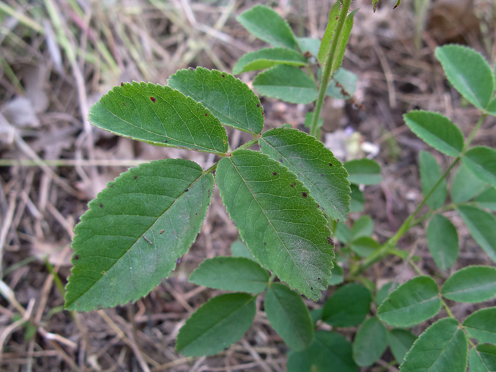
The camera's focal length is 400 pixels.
Q1. For this image, determine the depth of the spot at (163, 247). Measure in centimeters. Roughly is fine. Say it as you would aloud.
A1. eight centimetres

Q2. For this image, determine the depth of the green leaflet located at (137, 233). Measure in centimeters. Roughly is fine. Say it as you would aloud.
A2. eight centimetres

Q3. For this image, determine the depth of the spot at (259, 211). Measure in centimeters. Roughly is fine. Say it as you would aloud.
A3. eight centimetres

